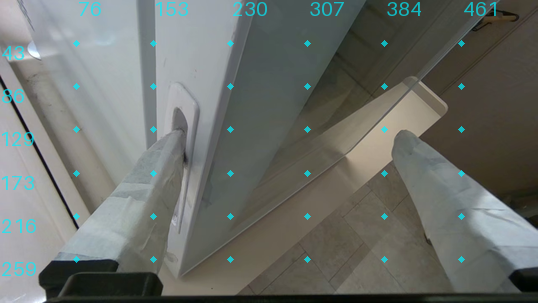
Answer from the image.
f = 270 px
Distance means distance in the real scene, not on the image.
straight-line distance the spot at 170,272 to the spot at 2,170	0.25m
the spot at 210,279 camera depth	0.35m
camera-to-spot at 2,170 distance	0.34m
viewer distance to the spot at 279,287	1.24m
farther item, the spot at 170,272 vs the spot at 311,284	The spot at 311,284
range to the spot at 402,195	1.74m
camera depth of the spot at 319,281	1.32m
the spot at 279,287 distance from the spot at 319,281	0.21m
